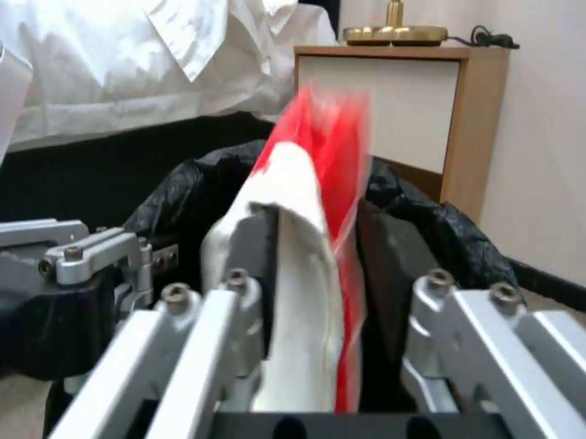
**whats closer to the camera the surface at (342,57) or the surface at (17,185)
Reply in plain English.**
Checking the surface at (342,57) against the surface at (17,185), the one with less depth is the surface at (17,185).

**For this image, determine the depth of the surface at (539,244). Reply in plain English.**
The surface at (539,244) appears at a camera distance of 0.746 metres.

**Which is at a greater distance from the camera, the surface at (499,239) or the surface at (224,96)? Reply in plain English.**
Given the surface at (499,239) and the surface at (224,96), the farther one from the lens is the surface at (499,239).

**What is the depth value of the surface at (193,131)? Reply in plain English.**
The surface at (193,131) appears at a camera distance of 0.676 metres.

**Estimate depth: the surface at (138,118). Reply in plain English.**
The surface at (138,118) sits 0.547 metres from the camera.

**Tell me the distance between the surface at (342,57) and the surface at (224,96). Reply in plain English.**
Measured in 3D, the distance from the surface at (342,57) to the surface at (224,96) is 0.262 metres.

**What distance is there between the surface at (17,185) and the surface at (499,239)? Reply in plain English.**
The Euclidean distance from the surface at (17,185) to the surface at (499,239) measures 1.051 metres.

